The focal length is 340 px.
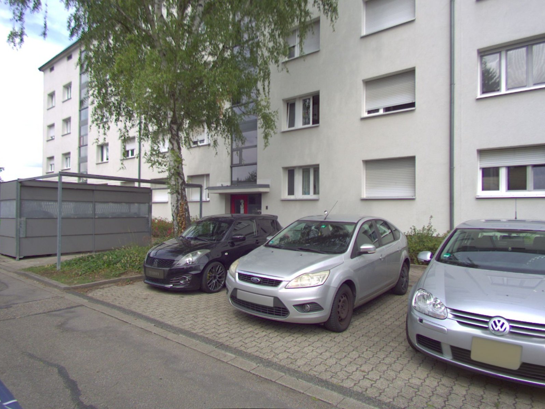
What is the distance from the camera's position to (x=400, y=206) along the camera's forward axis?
11.2m

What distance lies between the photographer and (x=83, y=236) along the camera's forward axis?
35.8 ft

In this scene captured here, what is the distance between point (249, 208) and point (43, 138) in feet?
82.9

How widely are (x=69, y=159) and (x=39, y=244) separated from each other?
65.0 ft

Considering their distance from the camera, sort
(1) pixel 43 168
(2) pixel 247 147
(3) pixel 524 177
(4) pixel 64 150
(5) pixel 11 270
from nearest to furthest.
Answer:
1. (5) pixel 11 270
2. (3) pixel 524 177
3. (2) pixel 247 147
4. (4) pixel 64 150
5. (1) pixel 43 168

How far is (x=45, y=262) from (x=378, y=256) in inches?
352

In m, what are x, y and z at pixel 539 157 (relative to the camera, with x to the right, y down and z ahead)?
(7.01, -1.19, 9.41)

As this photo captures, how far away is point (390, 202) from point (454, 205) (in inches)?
72.8

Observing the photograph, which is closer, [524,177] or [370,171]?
[524,177]

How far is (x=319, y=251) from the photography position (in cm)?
495

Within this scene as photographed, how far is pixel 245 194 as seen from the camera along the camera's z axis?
1558 centimetres

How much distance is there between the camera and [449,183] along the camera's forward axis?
10.4 m

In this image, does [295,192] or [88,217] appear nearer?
[88,217]

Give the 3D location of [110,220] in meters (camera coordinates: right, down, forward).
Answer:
(-5.72, 0.55, 11.63)

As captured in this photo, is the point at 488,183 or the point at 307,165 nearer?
the point at 488,183

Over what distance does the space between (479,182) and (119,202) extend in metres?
11.5

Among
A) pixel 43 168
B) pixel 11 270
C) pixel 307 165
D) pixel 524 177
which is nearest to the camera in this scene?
pixel 11 270

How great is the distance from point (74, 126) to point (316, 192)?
2202cm

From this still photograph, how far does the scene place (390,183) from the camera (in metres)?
11.7

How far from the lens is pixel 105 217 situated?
37.9 ft

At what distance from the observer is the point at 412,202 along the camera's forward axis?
1099 centimetres

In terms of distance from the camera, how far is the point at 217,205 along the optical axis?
52.9ft

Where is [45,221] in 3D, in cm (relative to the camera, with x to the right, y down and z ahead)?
(-698, 49, 1003)
